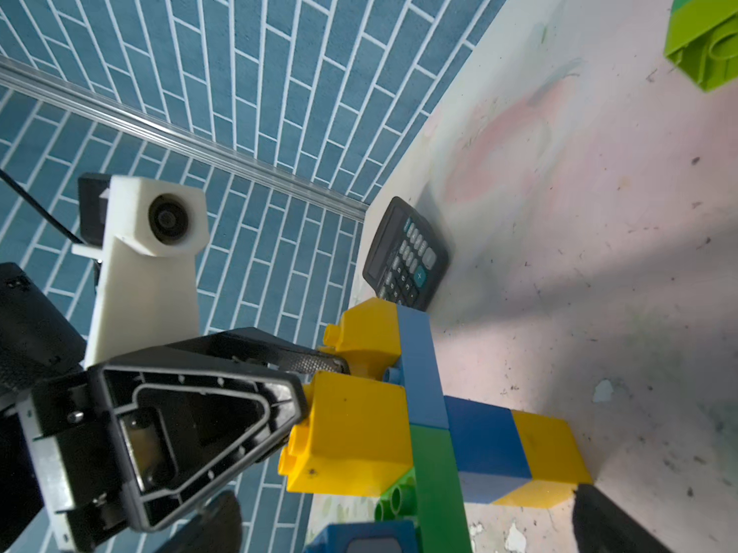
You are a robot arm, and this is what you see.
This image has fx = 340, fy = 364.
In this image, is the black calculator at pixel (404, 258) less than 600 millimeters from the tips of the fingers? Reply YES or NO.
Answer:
YES
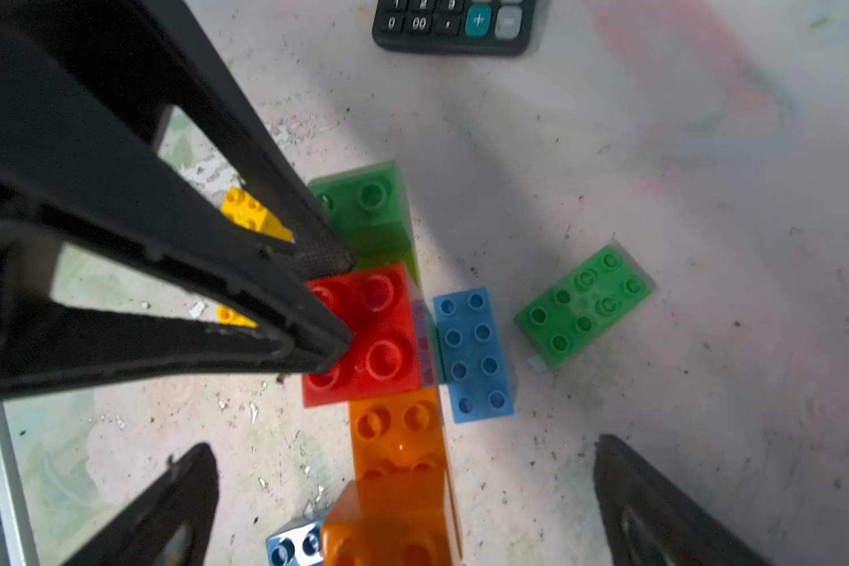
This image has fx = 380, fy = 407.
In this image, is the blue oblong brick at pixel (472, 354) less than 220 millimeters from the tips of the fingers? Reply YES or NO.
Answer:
YES
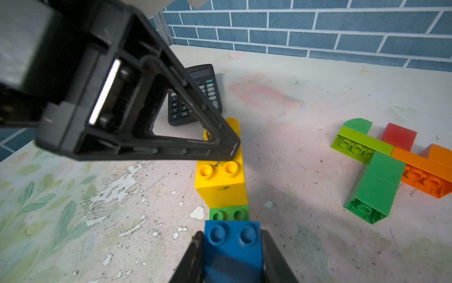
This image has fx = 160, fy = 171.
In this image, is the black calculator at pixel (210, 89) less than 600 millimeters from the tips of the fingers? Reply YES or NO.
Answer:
YES
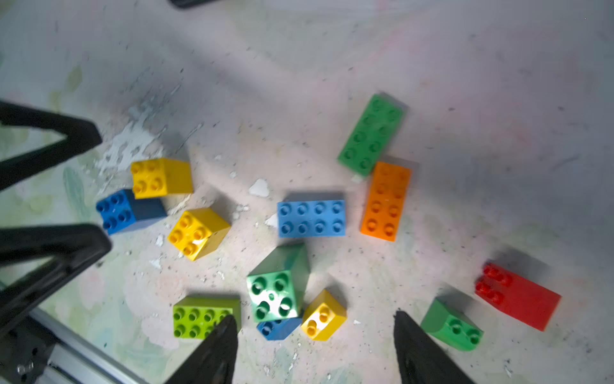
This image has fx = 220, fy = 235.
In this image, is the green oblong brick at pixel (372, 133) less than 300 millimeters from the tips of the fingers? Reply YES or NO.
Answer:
YES
